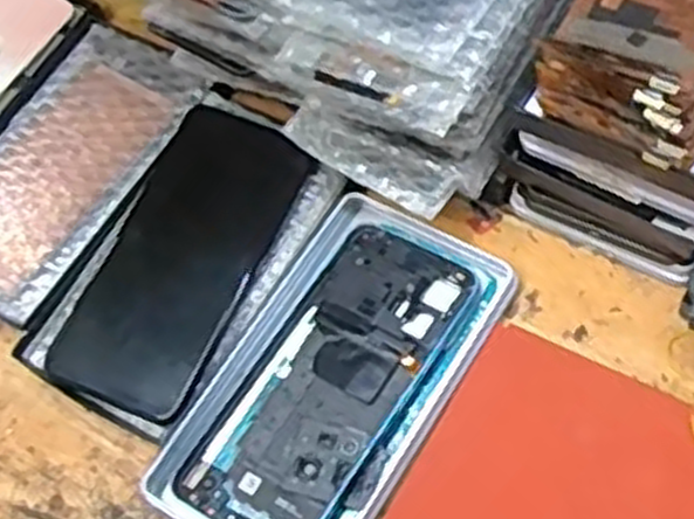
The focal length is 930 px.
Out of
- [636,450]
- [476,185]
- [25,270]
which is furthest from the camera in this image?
[25,270]

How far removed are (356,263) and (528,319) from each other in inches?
3.58

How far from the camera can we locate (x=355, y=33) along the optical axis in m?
0.402

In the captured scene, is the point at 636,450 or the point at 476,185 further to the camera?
the point at 476,185

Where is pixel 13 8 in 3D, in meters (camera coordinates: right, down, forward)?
(-0.192, -0.144, 0.589)

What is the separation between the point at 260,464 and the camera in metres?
0.434

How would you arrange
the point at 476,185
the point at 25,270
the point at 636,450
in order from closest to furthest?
the point at 636,450
the point at 476,185
the point at 25,270

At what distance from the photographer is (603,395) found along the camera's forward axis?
16.40 inches

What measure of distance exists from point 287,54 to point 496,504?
0.219 metres

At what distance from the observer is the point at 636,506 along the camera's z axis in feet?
1.283

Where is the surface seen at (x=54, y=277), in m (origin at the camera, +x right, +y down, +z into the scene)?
(-0.146, 0.011, 0.493)

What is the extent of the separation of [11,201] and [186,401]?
0.154m

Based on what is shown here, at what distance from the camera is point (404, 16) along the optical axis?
0.392m

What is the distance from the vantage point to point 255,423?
44.6 centimetres

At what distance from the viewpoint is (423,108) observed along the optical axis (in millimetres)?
393

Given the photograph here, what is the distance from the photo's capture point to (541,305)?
17.66 inches

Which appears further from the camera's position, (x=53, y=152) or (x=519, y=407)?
(x=53, y=152)

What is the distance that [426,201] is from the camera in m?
0.443

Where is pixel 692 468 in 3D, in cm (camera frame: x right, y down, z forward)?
(15.3, 9.2, 39.2)

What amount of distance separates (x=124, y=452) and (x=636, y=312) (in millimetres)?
254

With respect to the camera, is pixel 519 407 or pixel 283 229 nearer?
pixel 519 407

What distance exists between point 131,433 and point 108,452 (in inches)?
0.55

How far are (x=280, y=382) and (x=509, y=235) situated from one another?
137mm
